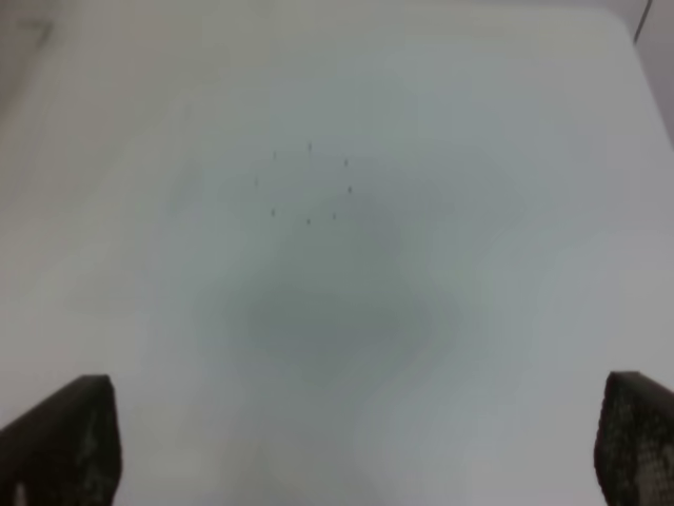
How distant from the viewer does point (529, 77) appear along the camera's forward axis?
0.601 meters

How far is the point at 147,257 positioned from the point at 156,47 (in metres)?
0.261

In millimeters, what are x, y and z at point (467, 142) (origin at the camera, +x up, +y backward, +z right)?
(98, -545, 114)

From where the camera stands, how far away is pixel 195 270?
1.500 ft

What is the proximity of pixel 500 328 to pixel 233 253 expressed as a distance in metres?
0.197

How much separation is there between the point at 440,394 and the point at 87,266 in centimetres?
26.3

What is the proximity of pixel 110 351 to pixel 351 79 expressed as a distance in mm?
333

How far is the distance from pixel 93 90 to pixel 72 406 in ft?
1.773

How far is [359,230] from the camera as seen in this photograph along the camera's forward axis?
0.483 meters

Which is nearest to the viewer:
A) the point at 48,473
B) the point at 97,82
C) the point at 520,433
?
the point at 48,473

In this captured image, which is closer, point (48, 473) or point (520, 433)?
point (48, 473)

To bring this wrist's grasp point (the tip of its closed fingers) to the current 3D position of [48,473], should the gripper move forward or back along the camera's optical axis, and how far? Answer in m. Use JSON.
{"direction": "back", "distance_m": 0.026}

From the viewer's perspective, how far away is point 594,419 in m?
0.391

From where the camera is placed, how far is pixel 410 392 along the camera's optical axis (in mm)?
400

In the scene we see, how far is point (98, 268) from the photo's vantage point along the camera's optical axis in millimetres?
458

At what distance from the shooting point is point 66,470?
99 millimetres

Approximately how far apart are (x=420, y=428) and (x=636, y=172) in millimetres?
295

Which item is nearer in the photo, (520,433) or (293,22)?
(520,433)

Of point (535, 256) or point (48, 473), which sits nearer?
point (48, 473)

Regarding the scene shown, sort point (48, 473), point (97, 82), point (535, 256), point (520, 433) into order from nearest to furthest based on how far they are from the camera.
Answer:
1. point (48, 473)
2. point (520, 433)
3. point (535, 256)
4. point (97, 82)

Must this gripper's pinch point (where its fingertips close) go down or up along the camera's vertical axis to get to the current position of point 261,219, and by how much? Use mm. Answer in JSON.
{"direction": "up", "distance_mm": 59}

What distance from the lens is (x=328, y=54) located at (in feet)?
2.039

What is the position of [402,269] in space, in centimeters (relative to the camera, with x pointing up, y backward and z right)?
(-0.9, -46.0, 5.0)

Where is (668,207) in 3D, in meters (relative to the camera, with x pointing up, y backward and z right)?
(0.039, -0.500, 0.260)

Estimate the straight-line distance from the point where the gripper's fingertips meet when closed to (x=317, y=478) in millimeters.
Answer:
265

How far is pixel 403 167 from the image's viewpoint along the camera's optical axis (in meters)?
0.526

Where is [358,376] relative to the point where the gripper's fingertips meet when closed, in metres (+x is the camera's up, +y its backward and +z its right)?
(-0.046, -0.287, 0.011)
